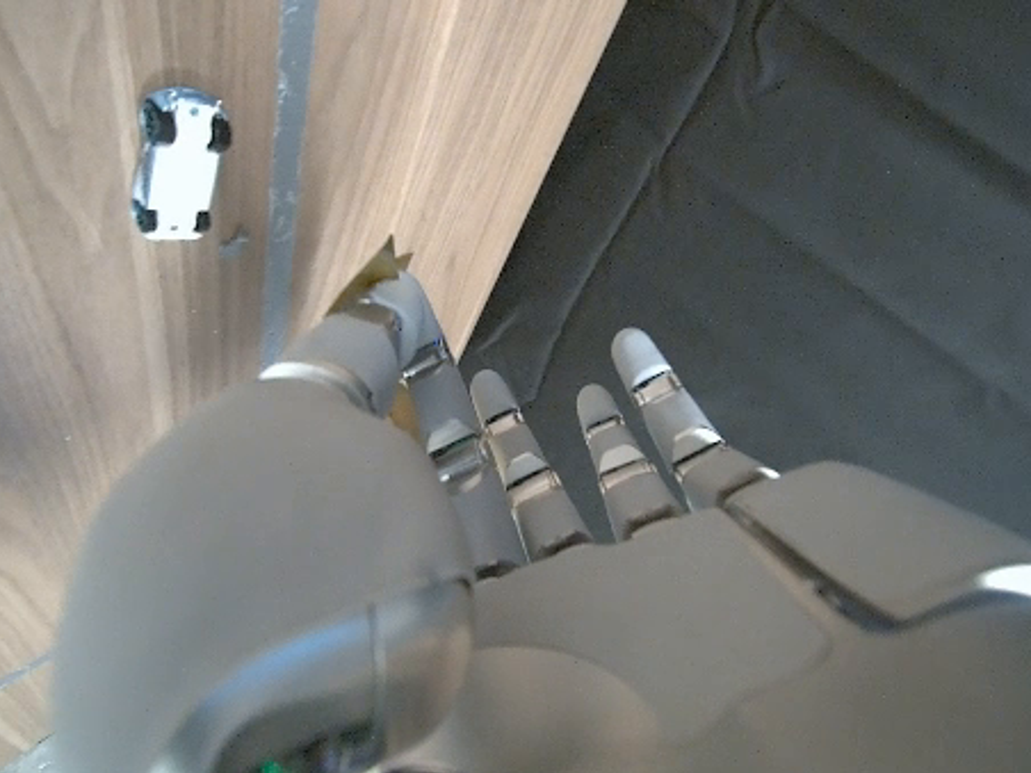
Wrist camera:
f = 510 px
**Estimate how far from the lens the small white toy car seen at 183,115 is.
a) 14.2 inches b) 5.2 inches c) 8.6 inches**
c

